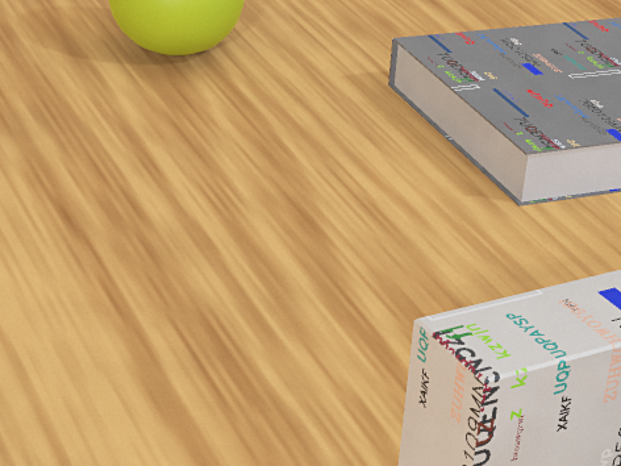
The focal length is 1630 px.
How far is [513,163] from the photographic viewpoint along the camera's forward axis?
675 millimetres

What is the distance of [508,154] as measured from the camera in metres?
0.678

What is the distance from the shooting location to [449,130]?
0.726m

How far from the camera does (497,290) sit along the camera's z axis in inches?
23.97

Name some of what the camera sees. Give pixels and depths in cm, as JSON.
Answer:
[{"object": "box", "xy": [537, 460], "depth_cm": 40.7}]

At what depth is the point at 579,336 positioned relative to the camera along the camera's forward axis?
1.329ft

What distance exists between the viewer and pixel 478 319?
409 mm

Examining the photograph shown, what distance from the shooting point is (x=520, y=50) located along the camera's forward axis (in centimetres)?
75.9
